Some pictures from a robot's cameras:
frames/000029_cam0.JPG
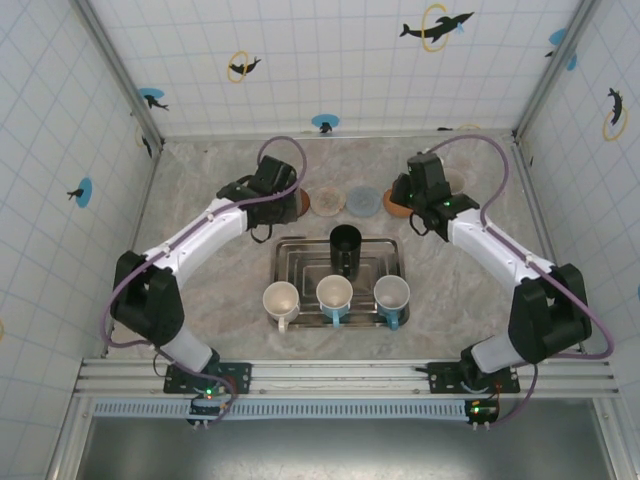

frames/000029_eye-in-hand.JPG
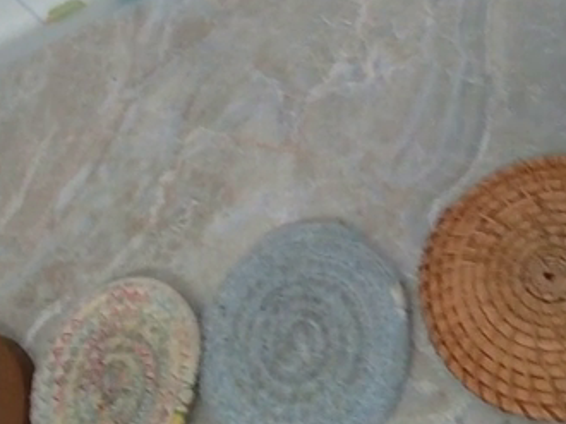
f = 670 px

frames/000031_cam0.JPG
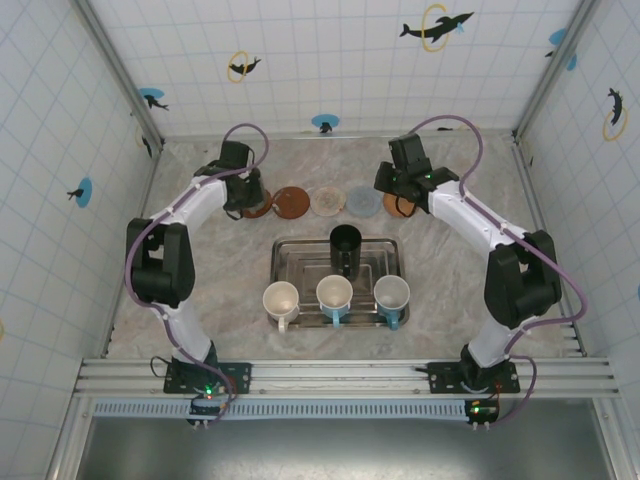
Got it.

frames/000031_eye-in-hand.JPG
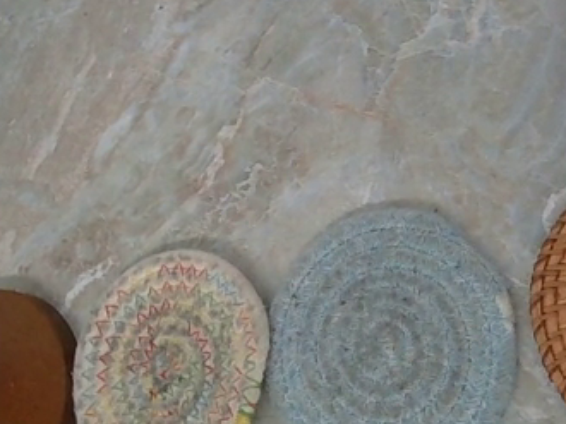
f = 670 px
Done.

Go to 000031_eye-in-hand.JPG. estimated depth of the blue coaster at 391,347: 25.7 cm
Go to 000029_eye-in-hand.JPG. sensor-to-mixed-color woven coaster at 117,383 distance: 33.2 cm
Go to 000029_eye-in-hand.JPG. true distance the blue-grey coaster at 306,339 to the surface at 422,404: 5.9 cm
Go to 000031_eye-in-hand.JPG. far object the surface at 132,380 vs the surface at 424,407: The surface at 132,380
